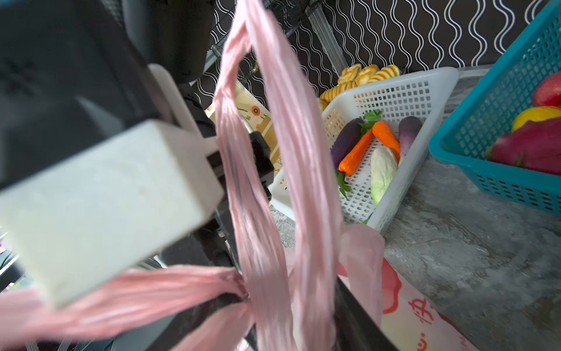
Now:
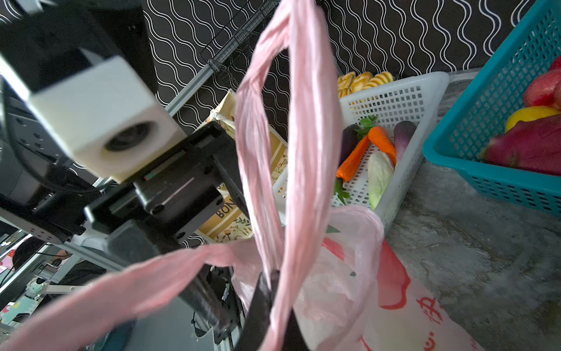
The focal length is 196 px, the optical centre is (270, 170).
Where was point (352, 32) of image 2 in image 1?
[360, 23]
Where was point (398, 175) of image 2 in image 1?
[402, 172]
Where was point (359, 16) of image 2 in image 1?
[369, 6]
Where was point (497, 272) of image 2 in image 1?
[495, 269]
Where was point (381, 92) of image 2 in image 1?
[387, 86]
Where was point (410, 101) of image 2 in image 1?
[417, 96]
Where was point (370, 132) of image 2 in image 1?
[374, 126]
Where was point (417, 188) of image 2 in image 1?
[420, 184]
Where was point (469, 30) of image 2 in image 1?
[481, 25]
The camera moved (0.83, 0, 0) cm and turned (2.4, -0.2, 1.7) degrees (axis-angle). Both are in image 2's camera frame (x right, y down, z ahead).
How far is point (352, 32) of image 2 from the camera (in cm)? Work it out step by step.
In image 1: (360, 23)
Lens distortion: small, but non-square pixels can throw off triangulation
Estimated depth ≈ 62.9 cm
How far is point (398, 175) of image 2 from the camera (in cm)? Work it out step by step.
In image 1: (402, 172)
Lens distortion: small
Without the rotation = (402, 172) rotated by (-2.4, 0.2, -1.7) degrees = (403, 176)
Shift in x = 403 - 398 = 5 px, too small to triangulate
Estimated depth ≈ 27.2 cm
